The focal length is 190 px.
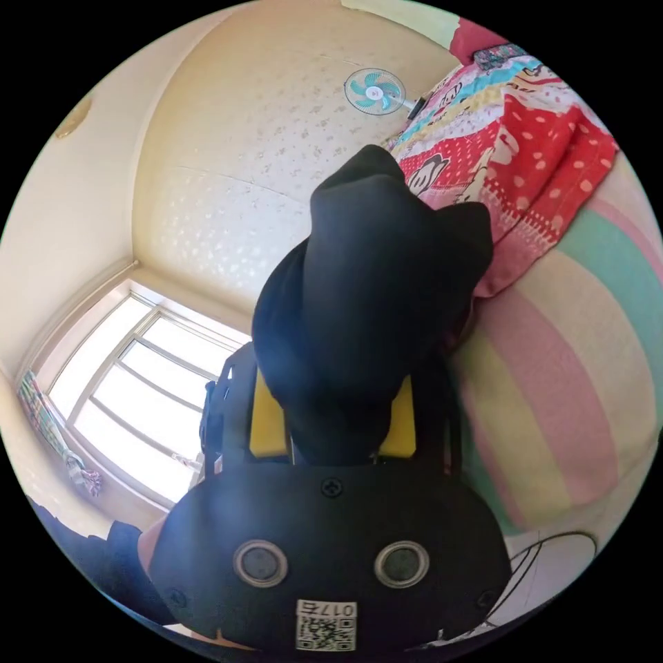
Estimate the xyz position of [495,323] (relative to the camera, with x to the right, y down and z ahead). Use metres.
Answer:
(0.068, -0.005, 0.061)

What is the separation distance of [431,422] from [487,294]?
5.8cm

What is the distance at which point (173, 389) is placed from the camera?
1.275 meters

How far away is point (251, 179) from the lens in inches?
43.46

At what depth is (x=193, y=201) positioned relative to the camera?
1.195 meters

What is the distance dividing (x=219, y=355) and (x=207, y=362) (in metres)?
0.146

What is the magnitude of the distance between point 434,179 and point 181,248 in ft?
7.165

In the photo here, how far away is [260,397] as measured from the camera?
0.246ft

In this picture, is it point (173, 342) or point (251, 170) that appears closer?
point (251, 170)

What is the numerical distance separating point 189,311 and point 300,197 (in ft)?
4.952

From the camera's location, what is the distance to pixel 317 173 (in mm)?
1057

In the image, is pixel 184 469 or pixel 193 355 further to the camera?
pixel 193 355

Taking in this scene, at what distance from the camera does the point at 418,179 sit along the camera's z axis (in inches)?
9.69

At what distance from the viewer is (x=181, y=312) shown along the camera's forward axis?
1691mm

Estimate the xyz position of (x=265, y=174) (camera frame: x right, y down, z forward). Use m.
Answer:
(-0.459, -1.185, 1.077)

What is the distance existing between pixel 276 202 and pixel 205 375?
5.051 feet

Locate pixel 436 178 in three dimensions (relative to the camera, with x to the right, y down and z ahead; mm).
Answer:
(140, -205, 177)

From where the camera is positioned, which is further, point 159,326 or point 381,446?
point 159,326

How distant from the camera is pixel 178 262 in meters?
1.589

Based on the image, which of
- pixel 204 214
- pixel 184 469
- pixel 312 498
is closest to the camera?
pixel 312 498

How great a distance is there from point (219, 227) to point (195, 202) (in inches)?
14.01

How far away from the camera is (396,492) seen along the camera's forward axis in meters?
0.042

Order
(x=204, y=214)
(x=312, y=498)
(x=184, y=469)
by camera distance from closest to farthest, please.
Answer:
(x=312, y=498), (x=184, y=469), (x=204, y=214)
